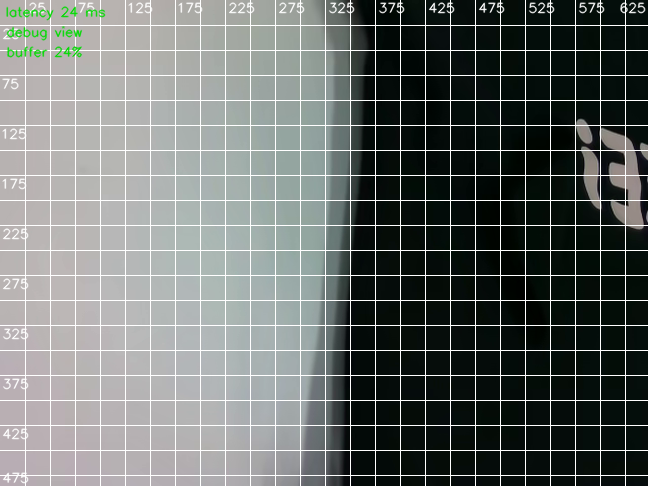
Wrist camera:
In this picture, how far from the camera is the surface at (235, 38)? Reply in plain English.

I'd estimate 202 mm.

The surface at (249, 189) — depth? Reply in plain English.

Roughly 195 mm from the viewpoint.

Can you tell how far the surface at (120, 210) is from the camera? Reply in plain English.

It's 170 mm away.

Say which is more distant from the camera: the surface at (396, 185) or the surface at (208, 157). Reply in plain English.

The surface at (396, 185) lies farther out.

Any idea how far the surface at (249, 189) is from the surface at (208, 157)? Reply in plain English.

I'd say 17 mm.

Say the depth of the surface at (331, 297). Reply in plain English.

Roughly 207 mm from the viewpoint.

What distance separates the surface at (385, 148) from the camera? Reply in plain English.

Somewhere near 229 mm.

